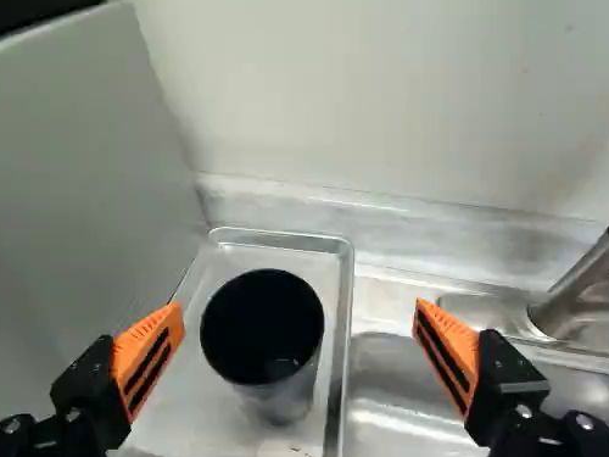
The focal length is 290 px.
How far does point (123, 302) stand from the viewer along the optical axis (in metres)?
0.292

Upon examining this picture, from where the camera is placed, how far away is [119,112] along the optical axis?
0.263 metres

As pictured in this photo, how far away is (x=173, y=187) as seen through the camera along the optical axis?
1.164 ft

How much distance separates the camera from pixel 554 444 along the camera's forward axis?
0.098m

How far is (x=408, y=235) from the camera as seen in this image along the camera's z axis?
43.0 centimetres

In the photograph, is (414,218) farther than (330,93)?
Yes

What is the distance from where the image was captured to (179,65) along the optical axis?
0.357 metres

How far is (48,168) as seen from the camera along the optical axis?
204 millimetres

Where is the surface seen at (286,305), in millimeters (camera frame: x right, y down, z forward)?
(-15, 67, 249)

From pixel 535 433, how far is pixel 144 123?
357 mm

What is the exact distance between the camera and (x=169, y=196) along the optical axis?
350 millimetres

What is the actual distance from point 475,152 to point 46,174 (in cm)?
42.0

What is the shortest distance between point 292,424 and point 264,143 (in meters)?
0.343

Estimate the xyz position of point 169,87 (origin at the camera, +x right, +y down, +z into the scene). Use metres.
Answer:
(-0.174, -0.182, 0.379)

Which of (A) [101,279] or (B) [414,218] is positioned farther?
(B) [414,218]

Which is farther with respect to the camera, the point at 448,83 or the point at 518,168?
the point at 518,168

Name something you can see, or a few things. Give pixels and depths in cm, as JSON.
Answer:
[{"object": "dark cup", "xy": [283, 397], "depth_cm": 21.2}, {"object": "wall", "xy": [381, 57], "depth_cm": 31.0}, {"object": "metal tray", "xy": [199, 424], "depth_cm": 29.5}]

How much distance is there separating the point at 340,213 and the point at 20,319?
35.6 centimetres
